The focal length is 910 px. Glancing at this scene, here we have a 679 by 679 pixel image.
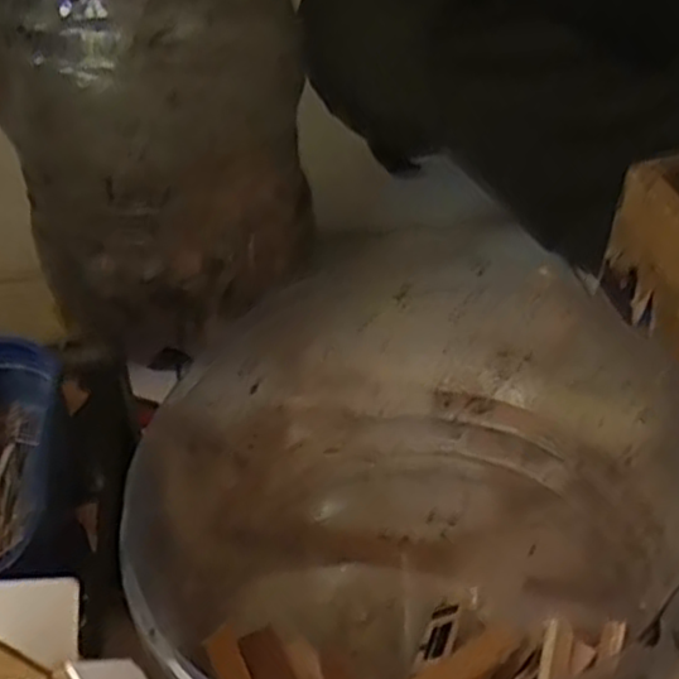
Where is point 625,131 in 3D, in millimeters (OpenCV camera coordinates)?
(280, -201, 922)

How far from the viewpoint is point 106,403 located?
0.52m

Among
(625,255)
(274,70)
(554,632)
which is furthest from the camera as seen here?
(625,255)

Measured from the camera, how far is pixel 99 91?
2.073 feet

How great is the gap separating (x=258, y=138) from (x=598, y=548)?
0.39 metres

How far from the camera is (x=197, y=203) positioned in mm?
702

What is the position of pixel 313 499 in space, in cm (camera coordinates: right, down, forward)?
(-2.1, 13.1, 72.9)

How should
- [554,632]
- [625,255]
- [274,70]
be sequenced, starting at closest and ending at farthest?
[554,632] → [274,70] → [625,255]

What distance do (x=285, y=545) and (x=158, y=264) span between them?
244 mm

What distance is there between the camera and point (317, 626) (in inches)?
23.21

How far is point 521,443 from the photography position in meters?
0.50

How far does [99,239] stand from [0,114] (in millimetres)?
111

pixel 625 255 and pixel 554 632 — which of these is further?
pixel 625 255

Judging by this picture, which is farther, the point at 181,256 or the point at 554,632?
the point at 181,256

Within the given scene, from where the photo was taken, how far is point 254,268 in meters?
0.77

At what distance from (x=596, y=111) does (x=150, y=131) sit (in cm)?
47.5

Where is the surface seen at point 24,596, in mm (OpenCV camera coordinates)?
(-102, 83, 285)

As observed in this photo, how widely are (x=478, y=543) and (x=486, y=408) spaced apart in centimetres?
17.9

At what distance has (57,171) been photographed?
68.0 cm

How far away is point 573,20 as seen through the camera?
3.028 feet

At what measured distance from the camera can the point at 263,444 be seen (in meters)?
0.72

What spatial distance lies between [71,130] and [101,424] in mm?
245
